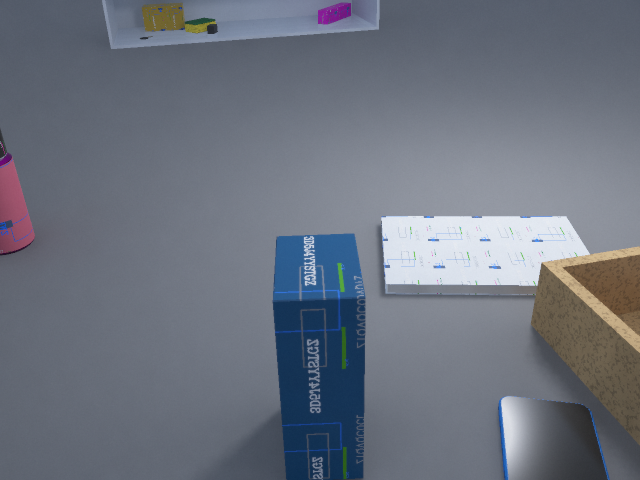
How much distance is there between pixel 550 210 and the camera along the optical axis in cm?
86.2

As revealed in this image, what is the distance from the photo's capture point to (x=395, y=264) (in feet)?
2.37

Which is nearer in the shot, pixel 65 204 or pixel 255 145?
pixel 65 204

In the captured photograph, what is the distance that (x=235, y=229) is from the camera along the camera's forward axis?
0.84 m

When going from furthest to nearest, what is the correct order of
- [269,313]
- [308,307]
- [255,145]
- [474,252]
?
[255,145] → [474,252] → [269,313] → [308,307]

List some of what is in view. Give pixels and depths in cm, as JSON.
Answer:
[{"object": "box", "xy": [320, 355], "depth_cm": 41.5}]

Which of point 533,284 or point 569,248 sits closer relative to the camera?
point 533,284

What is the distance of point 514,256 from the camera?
731 mm

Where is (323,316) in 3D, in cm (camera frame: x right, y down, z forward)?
(0.2, 4.9, 39.9)

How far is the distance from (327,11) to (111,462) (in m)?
1.82

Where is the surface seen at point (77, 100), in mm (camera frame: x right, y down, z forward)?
(-548, -315, 1395)

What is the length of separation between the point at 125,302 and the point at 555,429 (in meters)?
0.46

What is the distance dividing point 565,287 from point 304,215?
1.301 ft

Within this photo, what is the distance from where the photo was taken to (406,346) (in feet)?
2.01

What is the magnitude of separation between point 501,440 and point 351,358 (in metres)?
0.17

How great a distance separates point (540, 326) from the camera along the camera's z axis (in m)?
0.62

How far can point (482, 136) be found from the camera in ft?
3.69

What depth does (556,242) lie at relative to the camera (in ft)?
2.48
